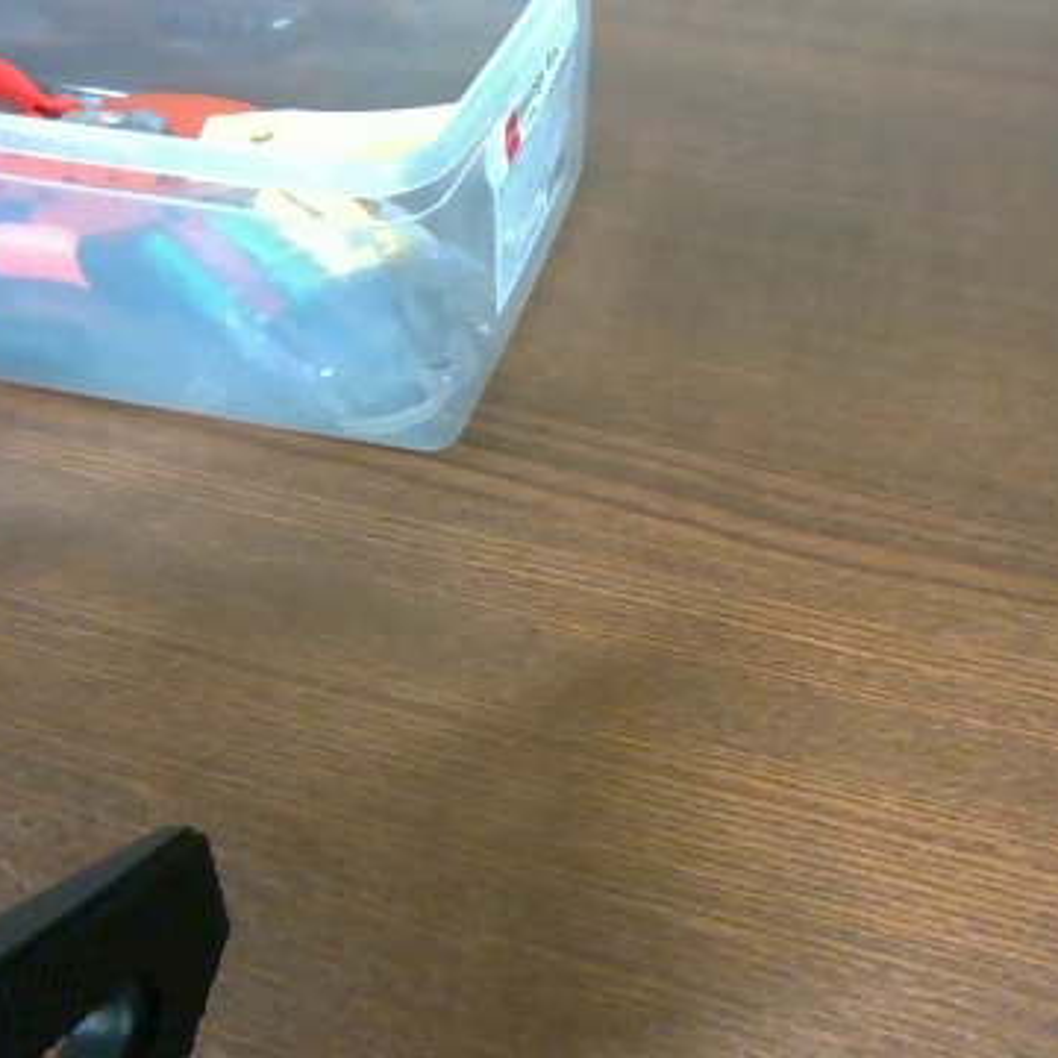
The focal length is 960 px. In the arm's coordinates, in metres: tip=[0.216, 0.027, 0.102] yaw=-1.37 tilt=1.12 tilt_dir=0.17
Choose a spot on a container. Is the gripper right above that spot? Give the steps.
Container: at (116, 251)
Where the gripper would land: below the picture
Error right in the picture ≈ -0.130 m
Error up in the picture ≈ 0.160 m
Picture right, in the arm's axes = (cos(yaw), sin(yaw)) = (cos(-1.37), sin(-1.37)) = (0.199, -0.980)
Picture up, in the arm's axes = (-sin(yaw), cos(yaw)) = (0.980, 0.199)
Move = error right × picture right + error up × picture up = -0.130 × (0.199, -0.980) + 0.160 × (0.980, 0.199) = (0.131, 0.159) m
Goal = tip + move = (0.216, 0.027) + (0.131, 0.159) = (0.347, 0.186) m
Distance to move = √(0.131² + 0.159²) = 0.206 m
Lined up (within 0.02 m)? 0.206 ≥ 0.02, so no
